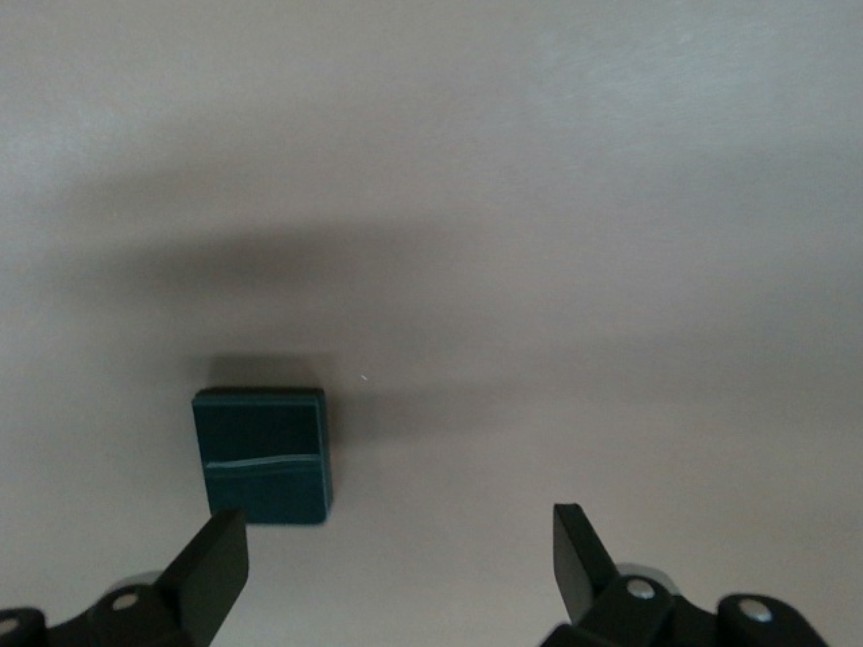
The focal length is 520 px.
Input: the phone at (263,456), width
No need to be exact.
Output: 7 cm.
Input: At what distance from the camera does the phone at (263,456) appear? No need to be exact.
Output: 29 cm.
